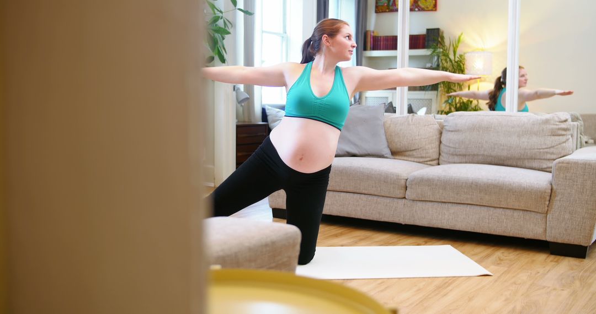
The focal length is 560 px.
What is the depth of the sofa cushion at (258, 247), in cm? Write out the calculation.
Edges: (206, 240), (300, 247)
True size ≈ 18.0 cm
Size in the image = √((300 − 206)² + (247 − 240)²) = 94 px
Distance = focal length × true size ÷ size in the image = 560 × 18.0 ÷ 94 = 107.2 cm
